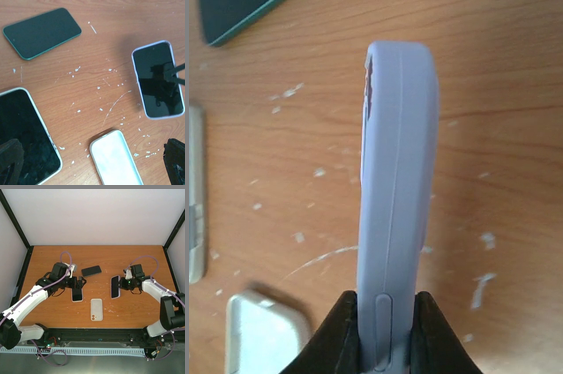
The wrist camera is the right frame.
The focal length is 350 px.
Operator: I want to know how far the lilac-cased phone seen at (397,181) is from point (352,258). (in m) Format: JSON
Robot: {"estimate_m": 0.148}
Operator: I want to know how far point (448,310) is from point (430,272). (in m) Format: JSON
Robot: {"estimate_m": 0.020}
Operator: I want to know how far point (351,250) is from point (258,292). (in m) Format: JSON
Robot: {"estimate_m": 0.099}
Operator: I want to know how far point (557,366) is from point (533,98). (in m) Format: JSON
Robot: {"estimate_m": 0.111}
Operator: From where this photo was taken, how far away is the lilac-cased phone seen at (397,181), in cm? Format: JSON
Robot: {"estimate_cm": 6.1}
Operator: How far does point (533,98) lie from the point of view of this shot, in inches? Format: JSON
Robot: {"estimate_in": 5.6}
